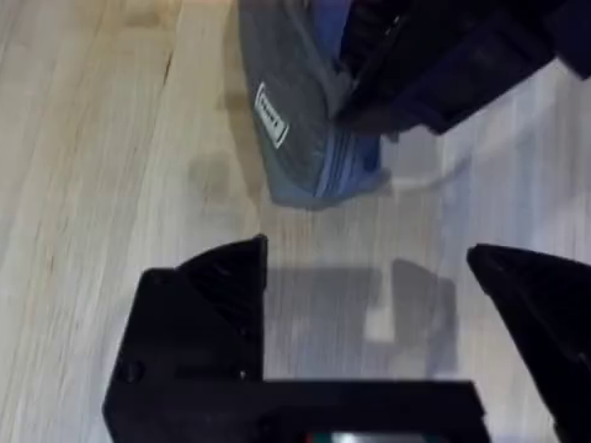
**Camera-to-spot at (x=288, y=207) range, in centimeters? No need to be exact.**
approx. 34 cm

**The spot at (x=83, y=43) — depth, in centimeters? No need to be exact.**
approx. 36 cm

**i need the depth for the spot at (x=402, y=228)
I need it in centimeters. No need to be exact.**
approx. 35 cm

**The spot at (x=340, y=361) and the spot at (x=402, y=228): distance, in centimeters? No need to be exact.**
approx. 11 cm

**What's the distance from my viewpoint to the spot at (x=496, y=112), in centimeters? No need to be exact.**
approx. 37 cm

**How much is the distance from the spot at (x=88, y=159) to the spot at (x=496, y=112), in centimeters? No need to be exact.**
approx. 33 cm

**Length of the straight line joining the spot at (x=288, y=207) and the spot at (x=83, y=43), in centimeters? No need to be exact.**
approx. 22 cm

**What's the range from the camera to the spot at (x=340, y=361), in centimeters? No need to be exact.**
approx. 32 cm

